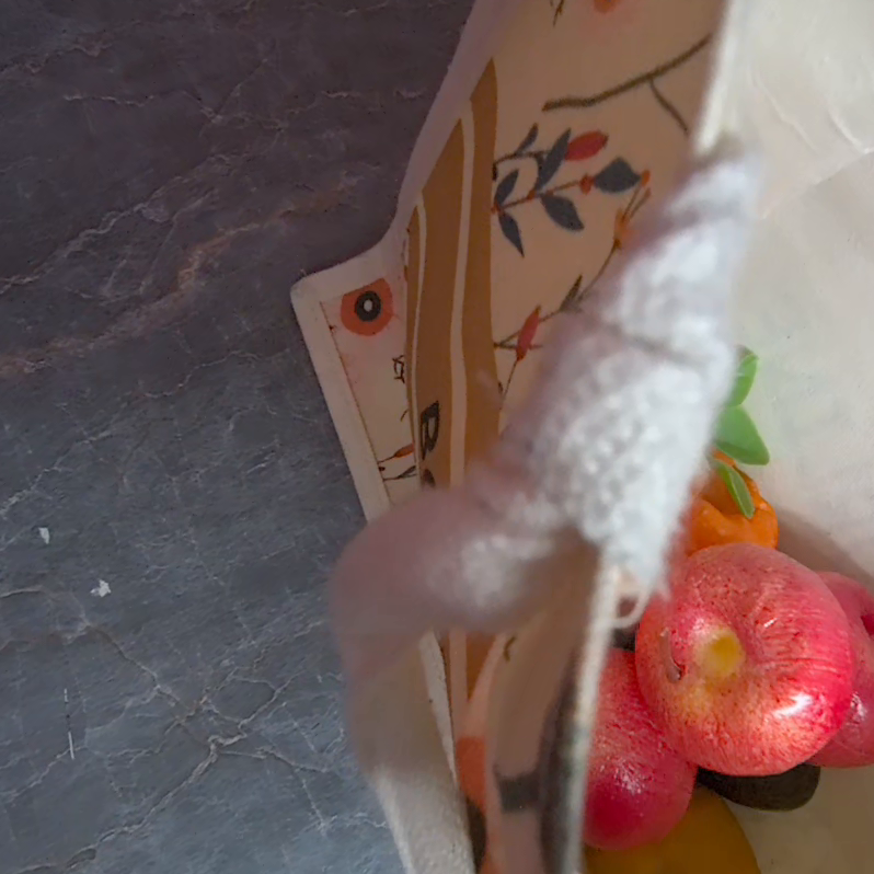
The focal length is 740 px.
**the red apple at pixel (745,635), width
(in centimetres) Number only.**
5.6

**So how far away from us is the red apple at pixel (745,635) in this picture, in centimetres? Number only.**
19.1

